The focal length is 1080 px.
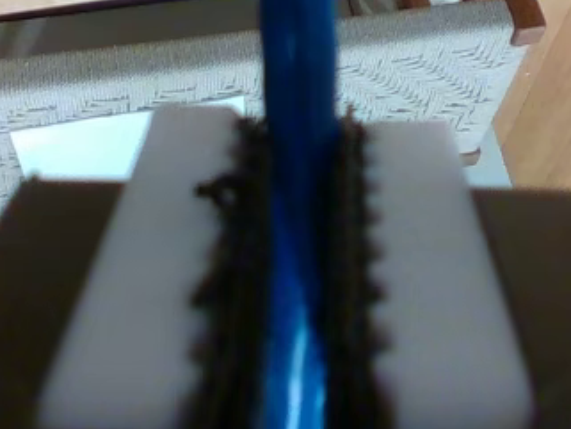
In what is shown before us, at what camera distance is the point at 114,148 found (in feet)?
4.66

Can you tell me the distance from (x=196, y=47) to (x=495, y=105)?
407 millimetres

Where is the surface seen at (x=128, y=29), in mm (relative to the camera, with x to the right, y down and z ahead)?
(-202, -238, 1393)

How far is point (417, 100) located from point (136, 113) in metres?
0.36

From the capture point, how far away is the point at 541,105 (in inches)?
88.66

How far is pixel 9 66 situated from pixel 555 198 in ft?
4.17

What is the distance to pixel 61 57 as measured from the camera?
1.31 meters

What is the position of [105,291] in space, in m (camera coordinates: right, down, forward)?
(-0.013, 0.005, 0.078)

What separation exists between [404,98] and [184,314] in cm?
131.2

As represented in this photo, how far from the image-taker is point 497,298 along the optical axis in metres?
0.08

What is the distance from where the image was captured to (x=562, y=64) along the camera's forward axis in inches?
83.46

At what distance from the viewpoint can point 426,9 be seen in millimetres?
1274

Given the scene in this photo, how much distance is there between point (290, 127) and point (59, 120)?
1288mm

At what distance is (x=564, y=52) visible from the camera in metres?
2.08

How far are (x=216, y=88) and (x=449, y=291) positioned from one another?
4.224ft

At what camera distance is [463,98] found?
140.1cm

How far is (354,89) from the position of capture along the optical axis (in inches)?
52.34

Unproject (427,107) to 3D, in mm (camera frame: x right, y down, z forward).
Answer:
(187, -140, 1408)
